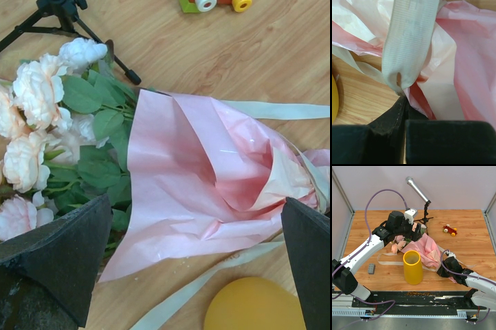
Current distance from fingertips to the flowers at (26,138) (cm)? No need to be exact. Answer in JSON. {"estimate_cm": 25}
